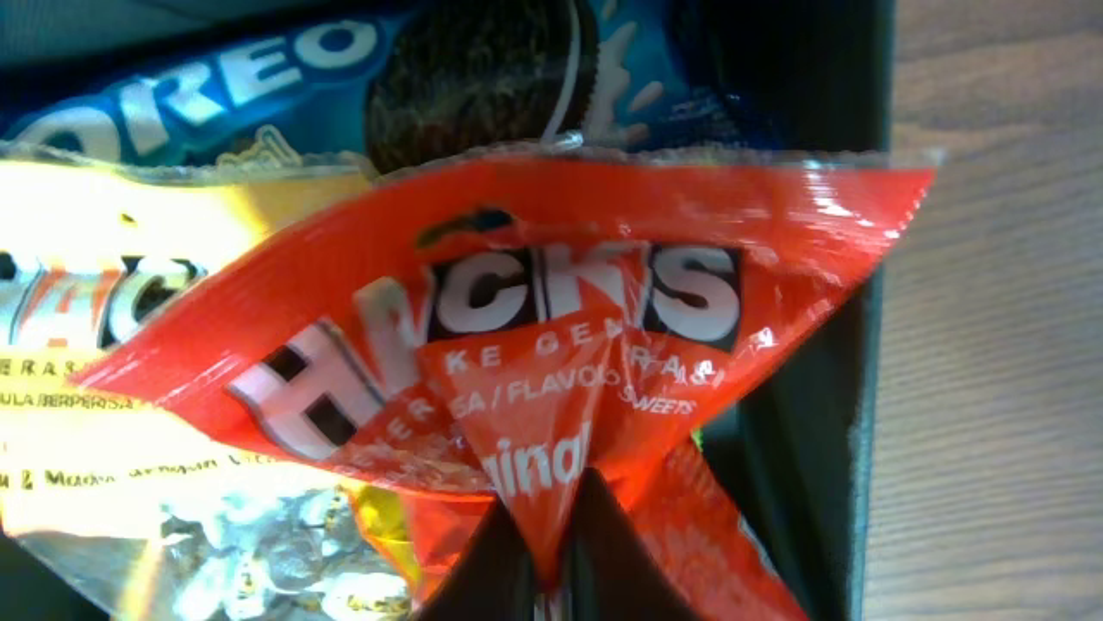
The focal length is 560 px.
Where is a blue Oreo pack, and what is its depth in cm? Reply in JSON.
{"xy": [419, 80], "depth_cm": 10.4}
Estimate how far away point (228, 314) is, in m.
0.086
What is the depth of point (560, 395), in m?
0.085
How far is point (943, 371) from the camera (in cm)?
17.6
